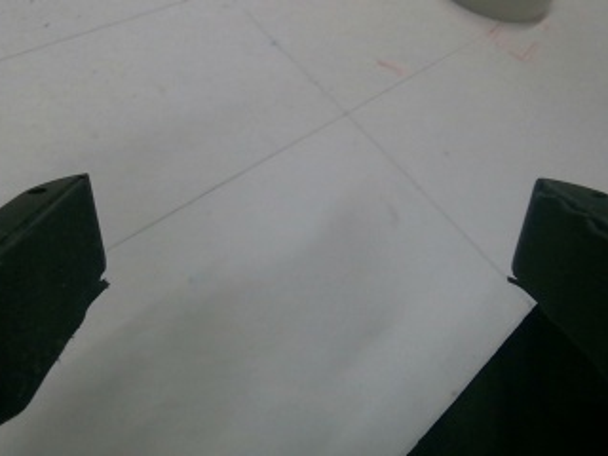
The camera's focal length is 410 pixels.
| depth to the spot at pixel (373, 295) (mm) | 148 |
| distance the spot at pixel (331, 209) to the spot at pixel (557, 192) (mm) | 88 |
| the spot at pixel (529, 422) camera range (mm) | 140 |
